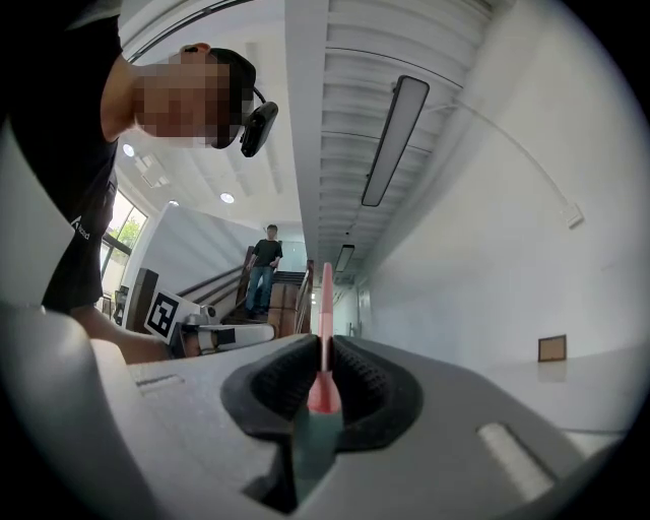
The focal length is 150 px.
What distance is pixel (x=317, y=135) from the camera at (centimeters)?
108.6 centimeters.

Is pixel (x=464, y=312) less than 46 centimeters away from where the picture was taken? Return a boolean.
False

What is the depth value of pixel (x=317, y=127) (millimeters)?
1021 millimeters.

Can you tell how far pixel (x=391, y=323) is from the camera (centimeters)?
210.3 centimeters.

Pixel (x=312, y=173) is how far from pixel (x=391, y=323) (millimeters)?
2259 millimeters.

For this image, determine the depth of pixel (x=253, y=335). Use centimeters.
20.4 centimeters.

